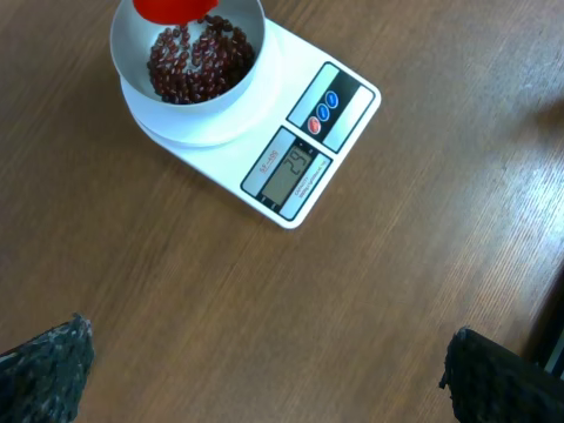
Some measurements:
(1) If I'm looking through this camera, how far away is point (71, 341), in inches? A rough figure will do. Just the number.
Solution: 3
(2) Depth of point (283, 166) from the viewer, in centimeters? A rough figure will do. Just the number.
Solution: 34
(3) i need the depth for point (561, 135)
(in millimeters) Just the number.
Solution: 351
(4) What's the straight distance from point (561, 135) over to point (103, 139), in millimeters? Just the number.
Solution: 429
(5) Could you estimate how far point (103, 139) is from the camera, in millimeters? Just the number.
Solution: 366
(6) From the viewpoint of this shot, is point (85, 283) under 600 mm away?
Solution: Yes
